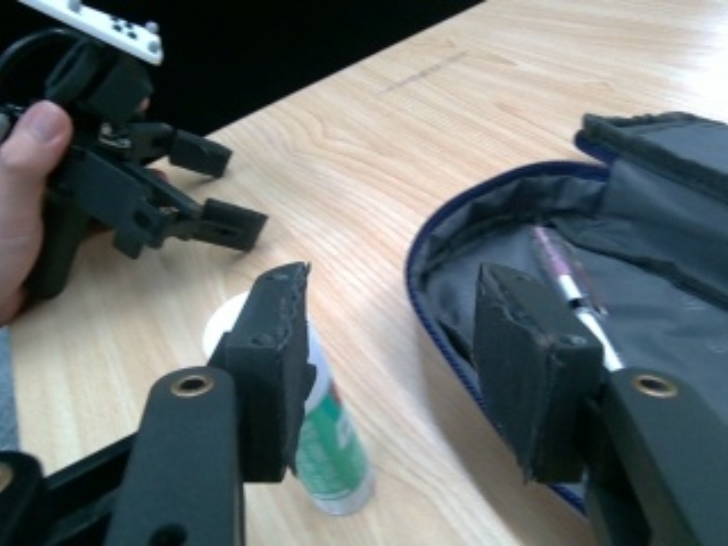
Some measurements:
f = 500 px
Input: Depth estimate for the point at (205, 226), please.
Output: The depth is 26.3 centimetres.
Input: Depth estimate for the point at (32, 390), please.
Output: Roughly 25.2 centimetres from the viewpoint.
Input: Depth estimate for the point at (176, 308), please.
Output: It's about 27.4 centimetres away.
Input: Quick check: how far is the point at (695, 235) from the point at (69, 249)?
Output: Straight line: 32.0 centimetres.
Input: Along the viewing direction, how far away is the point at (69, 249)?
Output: About 28.7 centimetres from the camera.
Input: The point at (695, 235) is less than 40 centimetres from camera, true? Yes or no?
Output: Yes.
